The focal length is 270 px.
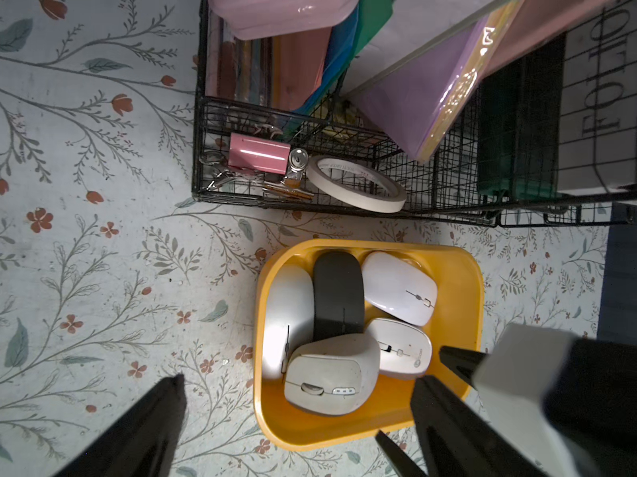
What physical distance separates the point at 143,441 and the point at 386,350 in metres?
0.266

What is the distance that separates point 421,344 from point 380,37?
10.85 inches

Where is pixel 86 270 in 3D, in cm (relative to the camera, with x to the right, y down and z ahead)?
(-18.7, 2.4, 19.9)

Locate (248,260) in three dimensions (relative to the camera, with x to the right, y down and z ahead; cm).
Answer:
(-6.9, 2.0, 25.5)

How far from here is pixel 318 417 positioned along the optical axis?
242mm

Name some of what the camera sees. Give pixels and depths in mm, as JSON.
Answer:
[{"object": "beige mouse", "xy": [331, 371], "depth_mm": 233}, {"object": "black mouse", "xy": [339, 293], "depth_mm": 268}]

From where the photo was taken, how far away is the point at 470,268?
290 mm

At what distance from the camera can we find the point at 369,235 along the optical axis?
31.3 cm

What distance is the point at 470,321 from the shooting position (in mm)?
297

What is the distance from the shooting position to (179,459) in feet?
0.778

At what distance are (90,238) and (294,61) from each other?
20.7 cm

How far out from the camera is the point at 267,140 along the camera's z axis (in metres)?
0.208

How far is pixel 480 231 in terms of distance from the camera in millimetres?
388

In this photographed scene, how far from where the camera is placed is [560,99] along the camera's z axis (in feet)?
0.626

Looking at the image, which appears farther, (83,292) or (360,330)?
(360,330)

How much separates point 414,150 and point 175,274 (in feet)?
0.693

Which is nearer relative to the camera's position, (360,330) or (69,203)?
(69,203)

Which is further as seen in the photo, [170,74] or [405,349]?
[405,349]
